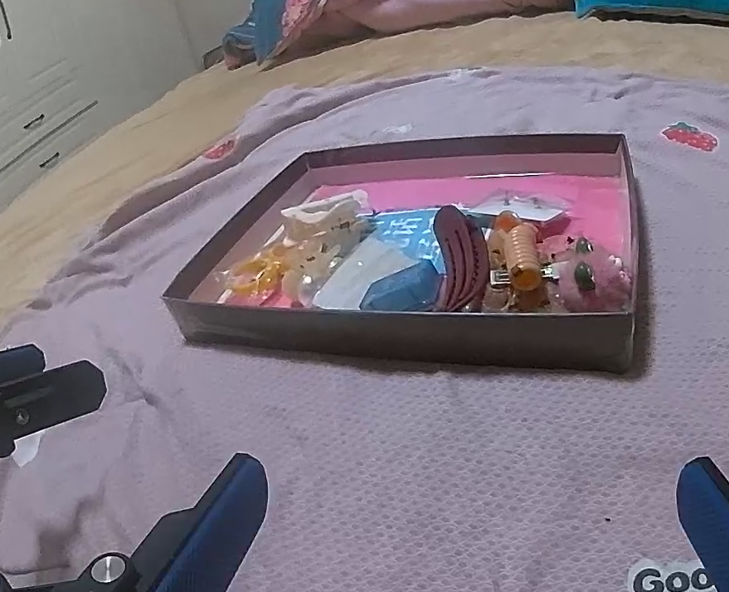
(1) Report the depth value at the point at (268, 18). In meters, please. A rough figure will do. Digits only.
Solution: 1.32
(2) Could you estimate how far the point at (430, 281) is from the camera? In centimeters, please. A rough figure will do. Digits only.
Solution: 27
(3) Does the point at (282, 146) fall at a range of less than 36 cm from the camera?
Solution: Nope.
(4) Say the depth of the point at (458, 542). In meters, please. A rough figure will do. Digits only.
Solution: 0.19
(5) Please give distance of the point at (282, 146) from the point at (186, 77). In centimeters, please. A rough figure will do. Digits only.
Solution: 255
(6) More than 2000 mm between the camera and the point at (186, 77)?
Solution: Yep.
